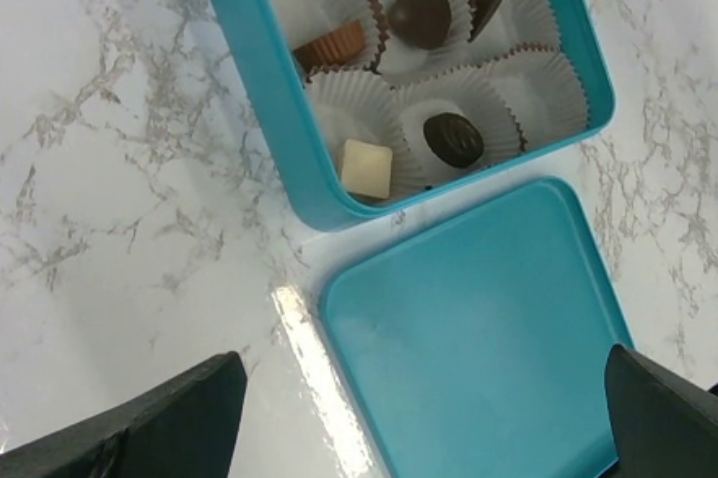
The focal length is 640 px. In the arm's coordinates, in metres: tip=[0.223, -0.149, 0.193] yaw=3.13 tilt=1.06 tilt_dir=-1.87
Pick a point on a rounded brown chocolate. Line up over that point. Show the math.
Rounded brown chocolate: at (456, 142)
Going straight down, the gripper lands at: (250, 360)
Error right in the image ≈ 0.109 m
Error up in the image ≈ 0.122 m
Image right, in the arm's axes = (cos(yaw), sin(yaw)) = (cos(3.13), sin(3.13)) = (-1.000, 0.012)
Image up, in the arm's axes = (-sin(yaw), cos(yaw)) = (-0.012, -1.000)
Move = error right × image right + error up × image up = 0.109 × (-1.000, 0.012) + 0.122 × (-0.012, -1.000) = (-0.110, -0.121) m
Goal = tip + move = (0.223, -0.149) + (-0.110, -0.121) = (0.113, -0.270) m
Distance to move = √((-0.110)² + (-0.121)²) = 0.164 m
Lined up before the move (within 0.02 m)? 0.164 ≥ 0.02, so no
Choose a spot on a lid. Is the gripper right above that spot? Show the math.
Lid: at (474, 334)
Going straight down, the gripper lands at: (250, 360)
Error right in the image ≈ 0.131 m
Error up in the image ≈ 0.015 m
Image right, in the arm's axes = (cos(yaw), sin(yaw)) = (cos(3.13), sin(3.13)) = (-1.000, 0.012)
Image up, in the arm's axes = (-sin(yaw), cos(yaw)) = (-0.012, -1.000)
Move = error right × image right + error up × image up = 0.131 × (-1.000, 0.012) + 0.015 × (-0.012, -1.000) = (-0.131, -0.013) m
Goal = tip + move = (0.223, -0.149) + (-0.131, -0.013) = (0.092, -0.162) m
Distance to move = √((-0.131)² + (-0.013)²) = 0.132 m
Lined up (within 0.02 m)? 0.132 ≥ 0.02, so no
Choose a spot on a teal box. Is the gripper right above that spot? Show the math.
Teal box: at (323, 204)
Going straight down, the gripper lands at: (250, 360)
Error right in the image ≈ 0.023 m
Error up in the image ≈ 0.071 m
Image right, in the arm's axes = (cos(yaw), sin(yaw)) = (cos(3.13), sin(3.13)) = (-1.000, 0.012)
Image up, in the arm's axes = (-sin(yaw), cos(yaw)) = (-0.012, -1.000)
Move = error right × image right + error up × image up = 0.023 × (-1.000, 0.012) + 0.071 × (-0.012, -1.000) = (-0.024, -0.071) m
Goal = tip + move = (0.223, -0.149) + (-0.024, -0.071) = (0.199, -0.220) m
Distance to move = √((-0.024)² + (-0.071)²) = 0.075 m
Lined up (within 0.02 m)? 0.075 ≥ 0.02, so no
